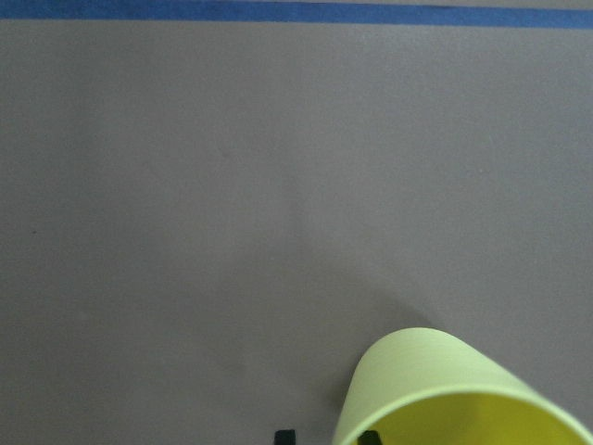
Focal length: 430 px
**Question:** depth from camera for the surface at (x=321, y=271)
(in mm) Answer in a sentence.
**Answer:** The surface at (x=321, y=271) has a depth from the camera of 188 mm.

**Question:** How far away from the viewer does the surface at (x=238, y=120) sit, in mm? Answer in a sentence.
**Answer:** The camera sees the surface at (x=238, y=120) at a depth of 189 mm.

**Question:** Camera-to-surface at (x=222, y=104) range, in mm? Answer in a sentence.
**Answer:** Measured from the camera, the surface at (x=222, y=104) is 189 mm away.

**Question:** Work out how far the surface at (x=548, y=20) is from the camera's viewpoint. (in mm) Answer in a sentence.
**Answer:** The surface at (x=548, y=20) is at a depth of 203 mm.

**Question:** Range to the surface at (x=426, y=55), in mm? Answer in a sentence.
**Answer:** Relative to the camera, the surface at (x=426, y=55) sits at a depth of 197 mm.

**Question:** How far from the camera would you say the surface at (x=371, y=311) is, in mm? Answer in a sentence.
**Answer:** The depth of the surface at (x=371, y=311) is 188 mm.

